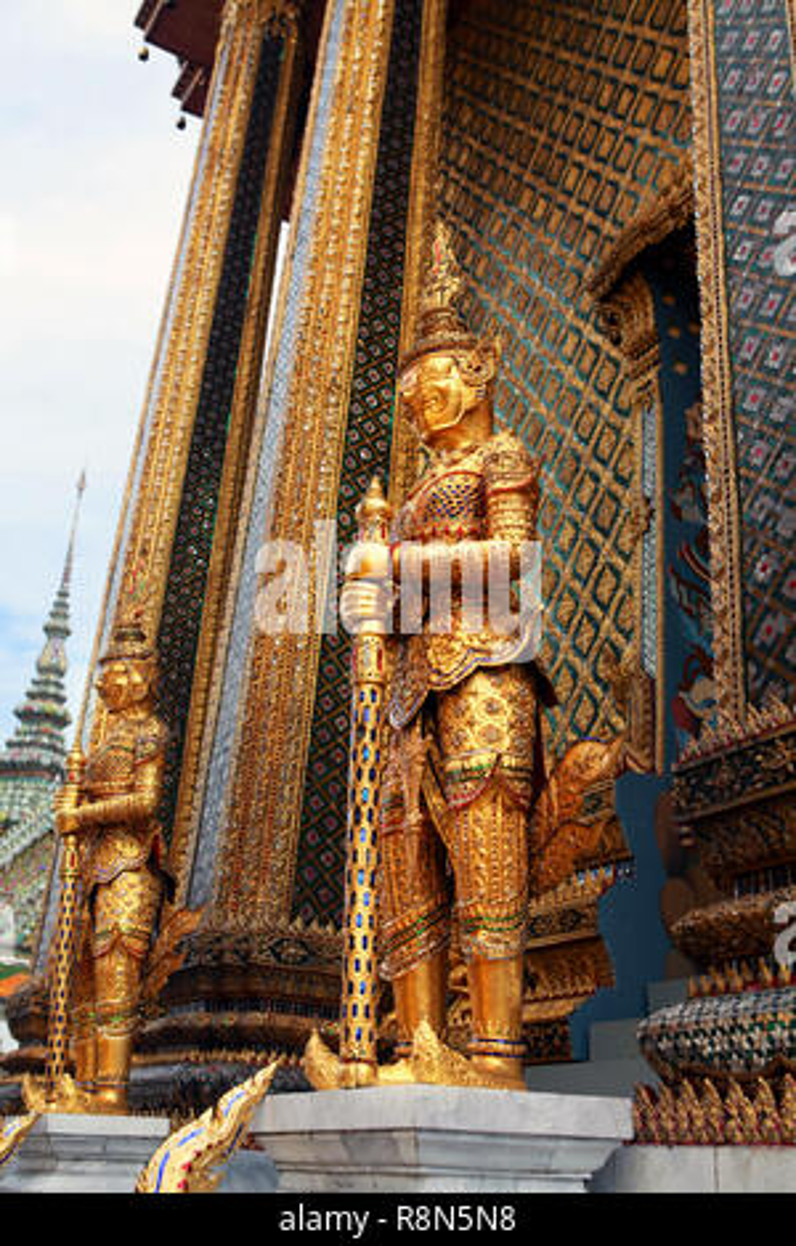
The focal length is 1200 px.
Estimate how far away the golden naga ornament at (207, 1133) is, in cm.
202.7
